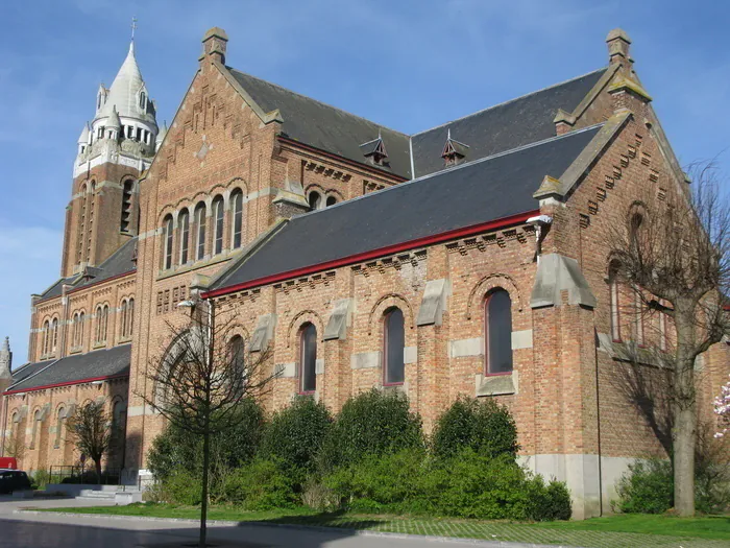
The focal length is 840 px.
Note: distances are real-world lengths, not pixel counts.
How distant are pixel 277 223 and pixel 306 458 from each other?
11.7m

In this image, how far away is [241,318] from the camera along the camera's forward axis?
2986cm

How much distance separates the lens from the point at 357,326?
25609 millimetres

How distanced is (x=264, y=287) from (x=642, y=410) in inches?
522

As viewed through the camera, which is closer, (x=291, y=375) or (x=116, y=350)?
(x=291, y=375)

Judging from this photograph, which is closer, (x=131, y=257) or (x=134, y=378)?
(x=134, y=378)

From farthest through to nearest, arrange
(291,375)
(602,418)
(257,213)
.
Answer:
(257,213) → (291,375) → (602,418)

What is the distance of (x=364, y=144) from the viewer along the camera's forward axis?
39.7 meters

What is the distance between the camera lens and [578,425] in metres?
19.4

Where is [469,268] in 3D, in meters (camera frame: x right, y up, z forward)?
(2.82, 0.14, 22.55)

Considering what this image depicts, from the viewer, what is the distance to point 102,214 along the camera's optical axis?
65.2 metres

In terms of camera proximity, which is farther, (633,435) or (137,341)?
(137,341)

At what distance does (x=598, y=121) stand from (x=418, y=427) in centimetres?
1677

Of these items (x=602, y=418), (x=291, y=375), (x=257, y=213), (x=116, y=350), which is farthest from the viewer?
(x=116, y=350)

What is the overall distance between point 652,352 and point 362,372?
8302 millimetres

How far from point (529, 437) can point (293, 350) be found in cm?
989

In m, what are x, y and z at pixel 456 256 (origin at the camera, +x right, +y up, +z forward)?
(2.51, 0.49, 22.98)

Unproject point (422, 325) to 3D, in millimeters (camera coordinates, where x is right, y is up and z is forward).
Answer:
(1573, -1388, 22734)

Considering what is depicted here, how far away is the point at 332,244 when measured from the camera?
28.2 metres

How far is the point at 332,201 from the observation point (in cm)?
3691

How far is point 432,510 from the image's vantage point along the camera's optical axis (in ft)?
65.4

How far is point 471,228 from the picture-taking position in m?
22.3

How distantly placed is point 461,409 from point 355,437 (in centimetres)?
352
